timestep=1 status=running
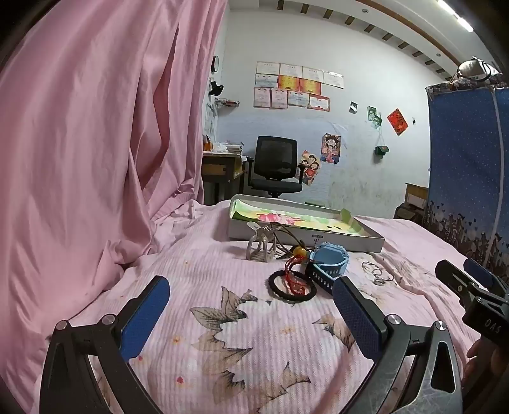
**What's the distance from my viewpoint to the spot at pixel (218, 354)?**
~0.4 ft

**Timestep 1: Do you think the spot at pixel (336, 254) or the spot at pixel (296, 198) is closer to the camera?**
the spot at pixel (336, 254)

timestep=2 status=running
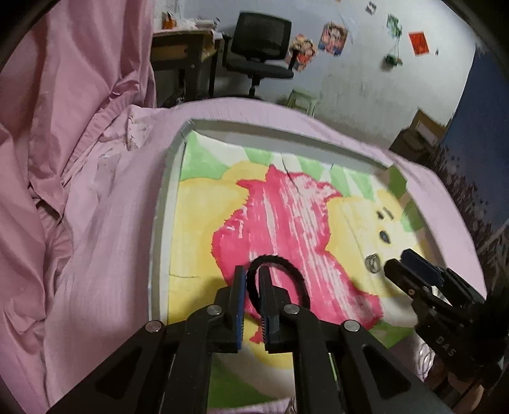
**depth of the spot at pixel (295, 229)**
~0.6 ft

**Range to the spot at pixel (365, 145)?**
~1.6 ft

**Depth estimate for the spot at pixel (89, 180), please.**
~1.0 ft

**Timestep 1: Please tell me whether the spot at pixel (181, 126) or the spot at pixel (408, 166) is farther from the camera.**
the spot at pixel (408, 166)

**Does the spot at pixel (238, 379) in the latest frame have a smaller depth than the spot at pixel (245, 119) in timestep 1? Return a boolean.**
true

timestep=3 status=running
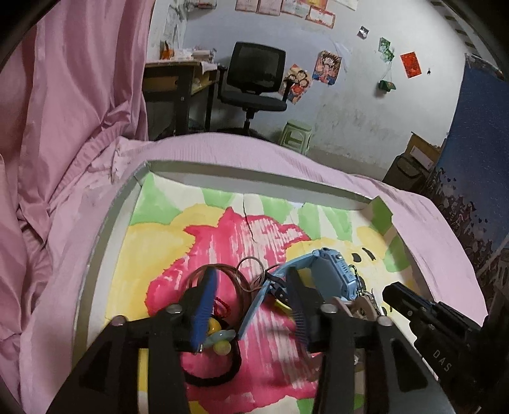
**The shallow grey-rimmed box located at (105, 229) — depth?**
~0.4 ft

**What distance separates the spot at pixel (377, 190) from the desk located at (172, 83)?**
~2.7 ft

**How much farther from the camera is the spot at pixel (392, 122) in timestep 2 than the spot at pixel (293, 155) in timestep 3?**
4.7 ft

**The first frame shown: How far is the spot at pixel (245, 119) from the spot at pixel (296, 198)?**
~3.8 ft

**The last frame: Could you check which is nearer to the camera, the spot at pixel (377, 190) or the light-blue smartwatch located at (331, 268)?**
the light-blue smartwatch located at (331, 268)

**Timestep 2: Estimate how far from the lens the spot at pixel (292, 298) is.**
~0.4 ft

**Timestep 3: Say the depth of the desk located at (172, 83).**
~2.0 ft

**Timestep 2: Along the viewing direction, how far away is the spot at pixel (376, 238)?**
~0.7 ft

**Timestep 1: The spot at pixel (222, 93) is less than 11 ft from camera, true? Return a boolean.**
true

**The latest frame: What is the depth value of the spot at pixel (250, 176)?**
~0.8 ft

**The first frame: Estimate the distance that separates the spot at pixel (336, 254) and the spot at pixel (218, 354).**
~0.7 ft

